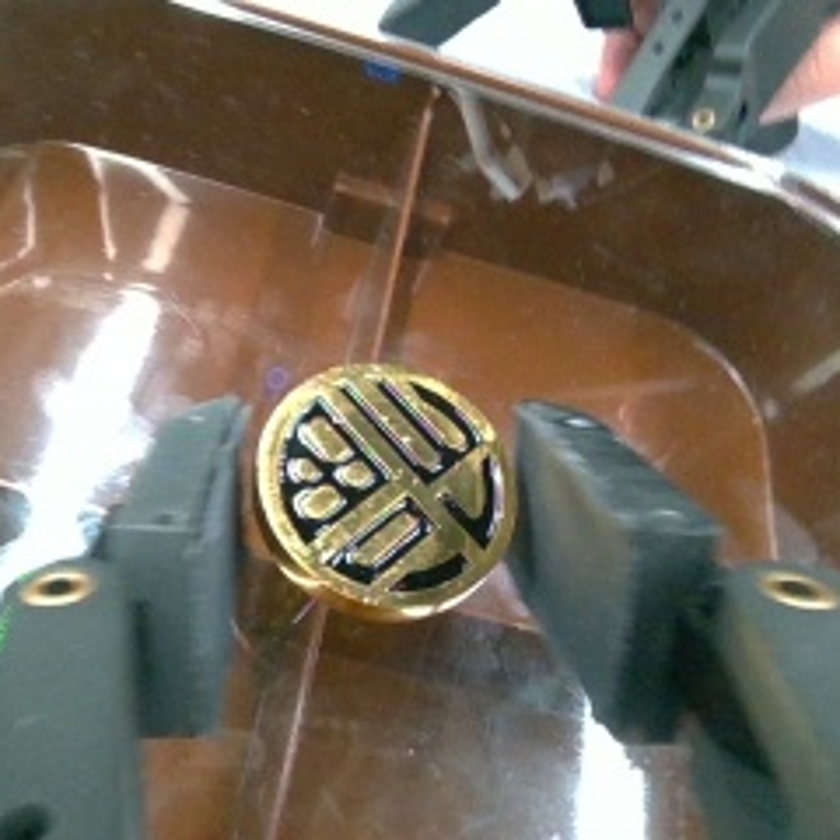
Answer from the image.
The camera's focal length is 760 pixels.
> If this photo were rotated a quarter turn clockwise, would the lid at <8, 351> end up above or below the round knob at <383, 488>?
above
> If you index the photo as a matrix with rows counted from the top, does the lid at <8, 351> sit in an earlier row than the round knob at <383, 488>?
yes
> As the camera sees it, on which side, left or right, is the lid at <8, 351> free to be touched without a sideways swipe also catching the round knob at <383, 488>?
left
